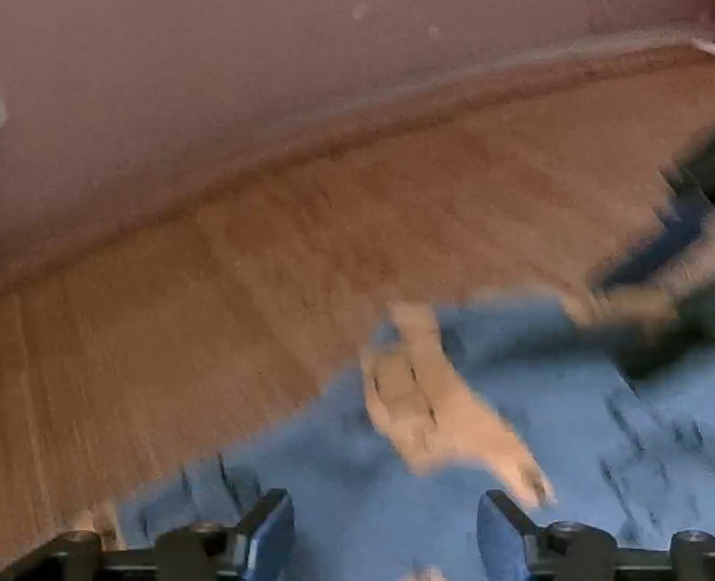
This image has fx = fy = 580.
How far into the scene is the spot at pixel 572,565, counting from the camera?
about 8.2 cm
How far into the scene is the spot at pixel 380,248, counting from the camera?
about 30.0 cm
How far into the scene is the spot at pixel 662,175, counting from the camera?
about 34.3 cm
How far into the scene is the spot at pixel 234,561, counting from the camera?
about 9.5 cm
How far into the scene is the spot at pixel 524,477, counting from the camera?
about 17.7 cm
